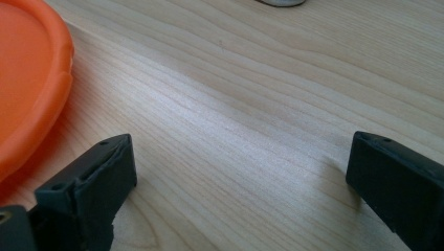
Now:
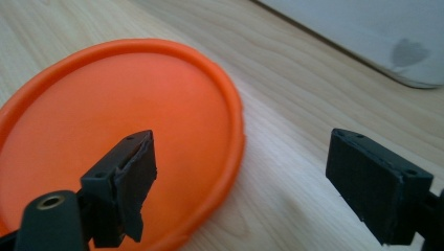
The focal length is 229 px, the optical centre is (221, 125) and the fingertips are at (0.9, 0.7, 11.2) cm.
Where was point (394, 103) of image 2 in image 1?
[260, 23]
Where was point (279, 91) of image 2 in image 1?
[138, 29]
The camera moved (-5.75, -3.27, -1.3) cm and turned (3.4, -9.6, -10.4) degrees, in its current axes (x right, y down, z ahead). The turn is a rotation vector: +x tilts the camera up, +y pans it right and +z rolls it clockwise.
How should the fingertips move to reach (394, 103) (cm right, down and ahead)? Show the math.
In image 1: (260, 23)
Lens distortion: small
Corrected for the turn = (260, 23) rotated by (-3.4, 9.6, 10.4) degrees = (317, 47)
Shift in x = 317 − 394 = -77 px
Pixels from centre = 317 − 221 = 96 px
Depth = (focal length × move right − pixels from centre × move ahead) / shift = (229 × (-5.75) − 96 × (-1.3)) / (-77) = (-1316.75 − (-124.8)) / (-77) = -1191.95 / (-77) = 15.5 cm
Right of the camera = (x − centre x) × depth / focal length = (394 − 221) × 15.5 / 229 = 11.7 cm
Down from the camera = (y − centre y) × depth / focal length = (103 − 125) × 15.5 / 229 = -1.5 cm
Offset = (right, down, depth) − fingertips = (11.7, -1.5, 15.5) − (0.9, 0.7, 11.2) = (10.8, -2.2, 4.3) cm
If I closed now, would that point be between the fingertips? no
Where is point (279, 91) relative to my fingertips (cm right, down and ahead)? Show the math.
In image 1: (138, 29)
Lens distortion: small
Corrected for the turn = (138, 29) rotated by (-3.4, 9.6, 10.4) degrees = (197, 39)
Shift in x = 197 − 279 = -82 px
Pixels from centre = 197 − 221 = -24 px
Depth = (focal length × move right − pixels from centre × move ahead) / shift = (229 × (-5.75) − (-24) × (-1.3)) / (-82) = (-1316.75 − 31.2) / (-82) = -1347.95 / (-82) = 16.4 cm
Right of the camera = (x − centre x) × depth / focal length = (279 − 221) × 16.4 / 229 = 4.2 cm
Down from the camera = (y − centre y) × depth / focal length = (91 − 125) × 16.4 / 229 = -2.4 cm
Offset = (right, down, depth) − fingertips = (4.2, -2.4, 16.4) − (0.9, 0.7, 11.2) = (3.3, -3.1, 5.2) cm
If I closed now, would that point be between the fingertips? no
